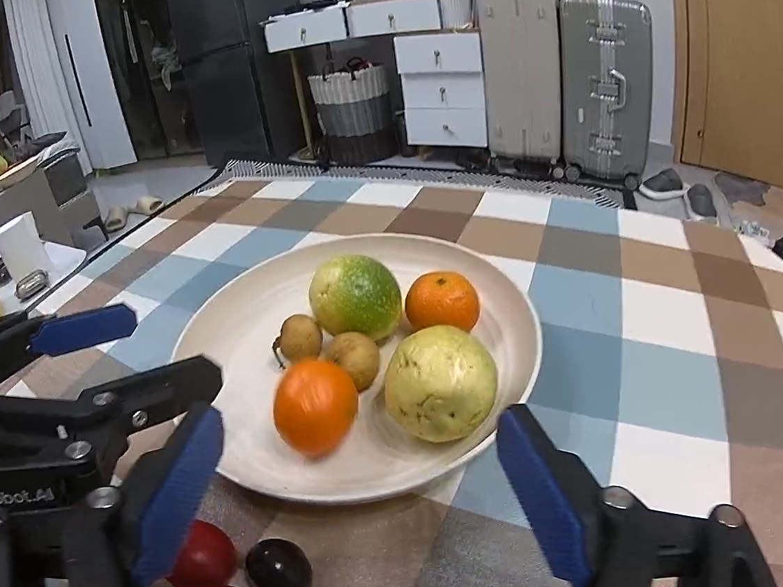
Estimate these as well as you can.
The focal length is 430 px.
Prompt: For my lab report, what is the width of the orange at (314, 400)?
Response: roughly 3.5 centimetres

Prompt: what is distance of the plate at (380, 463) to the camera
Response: roughly 17.9 centimetres

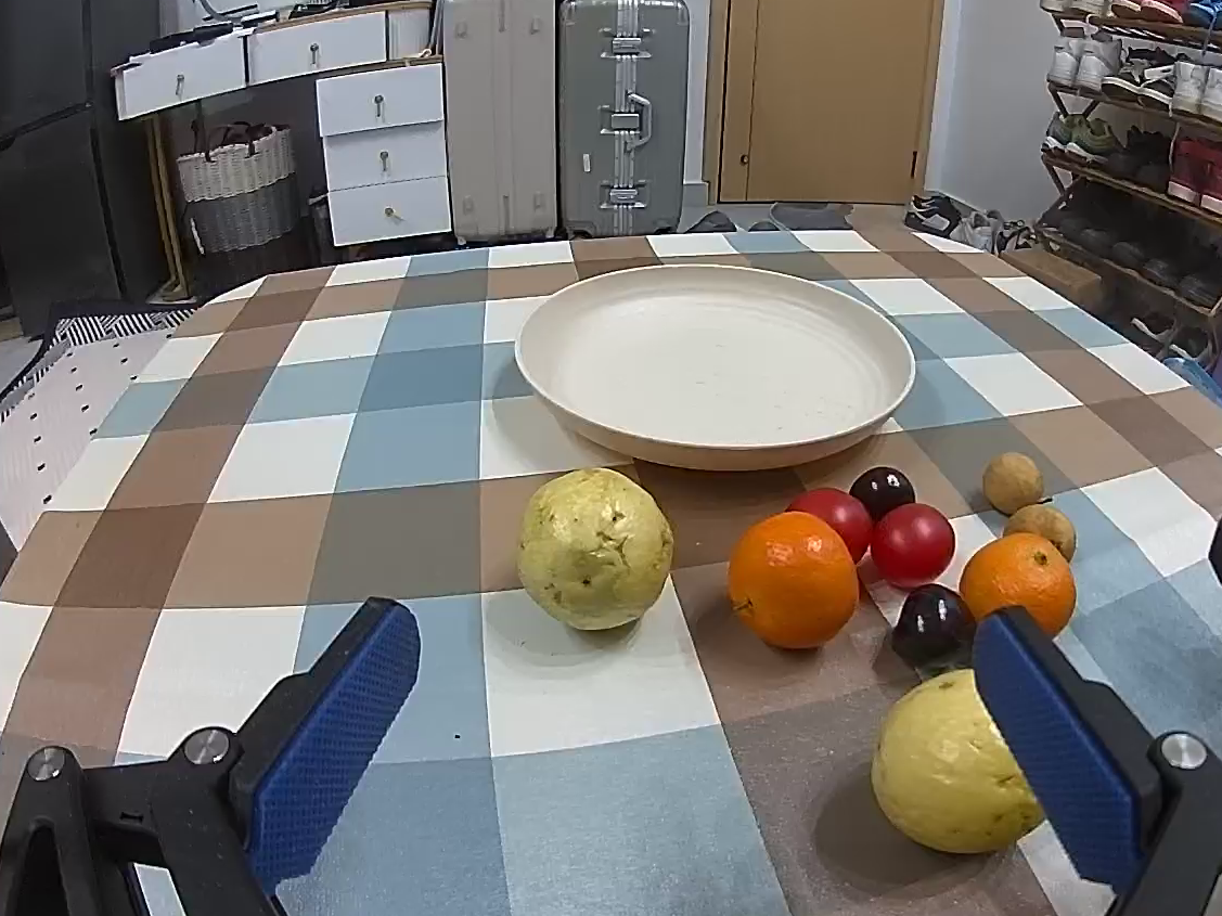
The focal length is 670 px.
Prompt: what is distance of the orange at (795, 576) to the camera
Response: roughly 18.1 centimetres

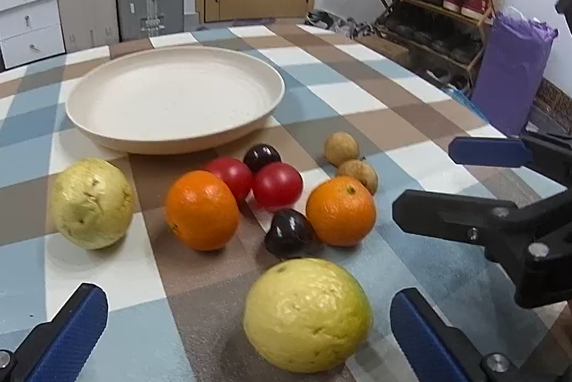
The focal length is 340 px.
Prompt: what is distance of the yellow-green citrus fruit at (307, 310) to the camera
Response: roughly 11.9 centimetres

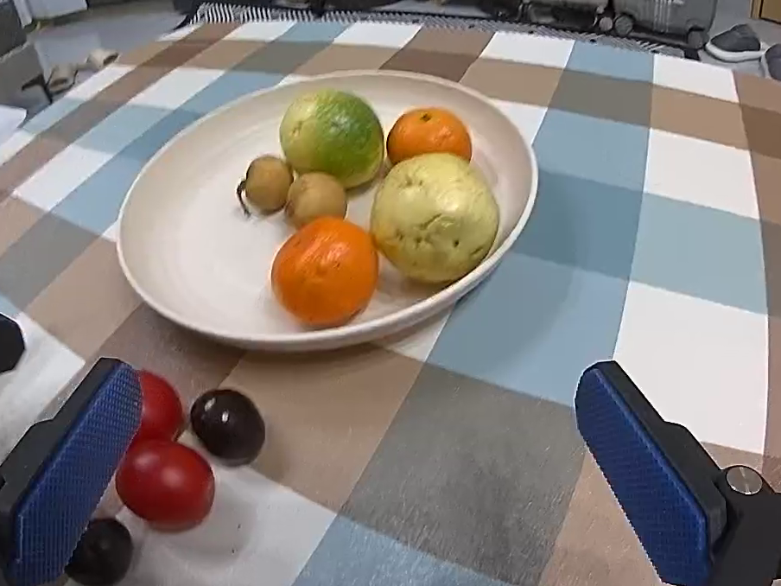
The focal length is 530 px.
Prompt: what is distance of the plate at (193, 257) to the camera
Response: roughly 24.5 centimetres

